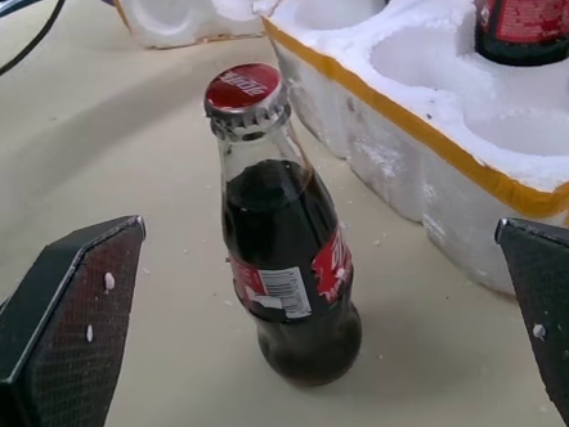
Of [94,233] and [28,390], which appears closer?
[28,390]

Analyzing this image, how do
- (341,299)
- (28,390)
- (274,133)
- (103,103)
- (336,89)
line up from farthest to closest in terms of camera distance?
(103,103), (336,89), (341,299), (274,133), (28,390)

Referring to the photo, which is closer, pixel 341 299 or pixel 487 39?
pixel 341 299

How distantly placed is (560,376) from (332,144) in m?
0.30

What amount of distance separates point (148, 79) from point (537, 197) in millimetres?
428

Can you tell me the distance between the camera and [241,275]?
0.713 ft

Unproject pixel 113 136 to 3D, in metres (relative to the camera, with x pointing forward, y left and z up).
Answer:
(0.469, 0.161, 0.072)

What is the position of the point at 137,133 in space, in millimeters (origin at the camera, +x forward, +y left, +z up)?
(468, 138, 76)

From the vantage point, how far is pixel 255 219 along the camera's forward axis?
0.20 meters

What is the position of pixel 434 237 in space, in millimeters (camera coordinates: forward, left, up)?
(305, -87, -14)

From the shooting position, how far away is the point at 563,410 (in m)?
0.08

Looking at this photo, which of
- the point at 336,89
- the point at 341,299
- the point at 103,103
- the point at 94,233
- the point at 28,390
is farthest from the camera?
the point at 103,103

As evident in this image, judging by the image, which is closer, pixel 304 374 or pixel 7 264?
pixel 304 374

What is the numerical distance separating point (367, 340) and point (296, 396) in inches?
1.99

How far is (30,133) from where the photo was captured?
0.50 meters

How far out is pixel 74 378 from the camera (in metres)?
0.07

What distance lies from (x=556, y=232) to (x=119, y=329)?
0.248 ft

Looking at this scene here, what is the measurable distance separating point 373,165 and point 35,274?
27.3 cm

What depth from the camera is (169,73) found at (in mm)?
534

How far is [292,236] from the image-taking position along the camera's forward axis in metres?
0.20

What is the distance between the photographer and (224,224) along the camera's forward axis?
21.0 cm

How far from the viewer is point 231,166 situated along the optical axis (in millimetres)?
188

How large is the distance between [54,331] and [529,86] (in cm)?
31.0
